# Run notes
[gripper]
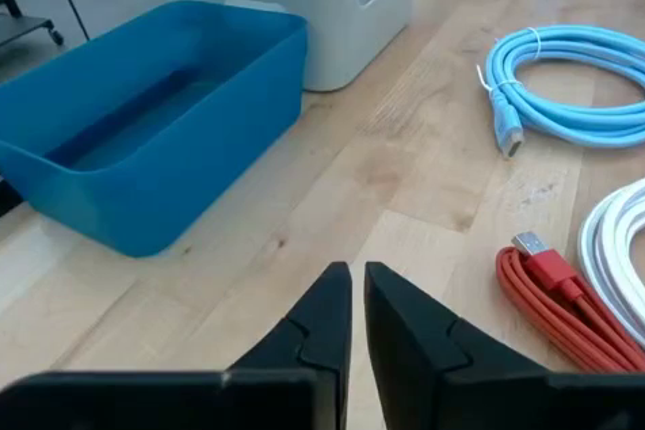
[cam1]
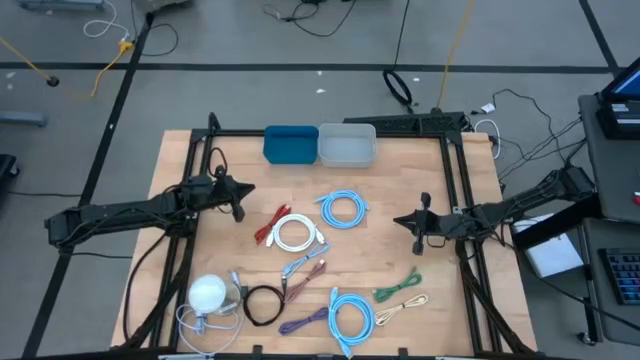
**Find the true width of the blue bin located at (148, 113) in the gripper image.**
7.5 inches

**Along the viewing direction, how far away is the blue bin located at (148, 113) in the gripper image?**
13.2 inches

